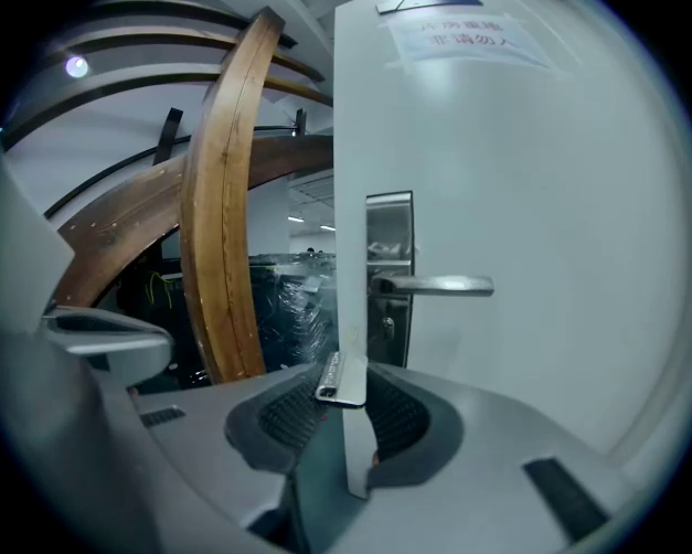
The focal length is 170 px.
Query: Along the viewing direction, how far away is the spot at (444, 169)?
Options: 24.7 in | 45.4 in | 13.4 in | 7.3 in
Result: 7.3 in
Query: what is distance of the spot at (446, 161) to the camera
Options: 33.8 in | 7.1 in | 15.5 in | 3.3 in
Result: 7.1 in
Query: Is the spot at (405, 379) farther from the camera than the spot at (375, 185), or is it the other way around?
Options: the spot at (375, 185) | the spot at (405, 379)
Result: the spot at (375, 185)
